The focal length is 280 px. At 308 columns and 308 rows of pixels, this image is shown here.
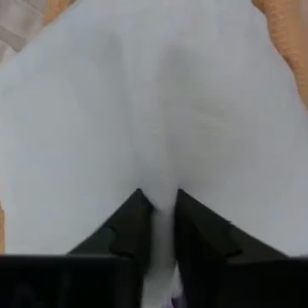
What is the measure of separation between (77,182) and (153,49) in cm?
7.2

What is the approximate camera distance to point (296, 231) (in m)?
0.142

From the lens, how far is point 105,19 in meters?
0.115

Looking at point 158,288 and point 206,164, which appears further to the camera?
point 206,164

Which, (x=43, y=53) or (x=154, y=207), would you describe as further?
(x=43, y=53)

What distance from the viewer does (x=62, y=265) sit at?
1.33 inches

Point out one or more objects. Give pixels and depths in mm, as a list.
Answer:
- white cloth (144,128): 109 mm

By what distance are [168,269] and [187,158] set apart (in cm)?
4.8

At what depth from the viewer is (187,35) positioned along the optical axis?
116 millimetres

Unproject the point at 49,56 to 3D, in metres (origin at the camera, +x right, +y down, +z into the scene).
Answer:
(-0.048, -0.045, 0.124)

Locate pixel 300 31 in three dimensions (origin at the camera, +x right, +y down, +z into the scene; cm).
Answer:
(7.4, -6.2, 14.5)

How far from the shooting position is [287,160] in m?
0.138

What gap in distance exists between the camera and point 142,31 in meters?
0.114

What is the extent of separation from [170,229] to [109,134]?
0.176ft

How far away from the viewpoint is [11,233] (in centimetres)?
14.9

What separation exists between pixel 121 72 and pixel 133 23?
0.066ft

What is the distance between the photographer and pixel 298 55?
0.479 ft

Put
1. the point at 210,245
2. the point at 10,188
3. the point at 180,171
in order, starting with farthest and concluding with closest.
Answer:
the point at 10,188
the point at 180,171
the point at 210,245
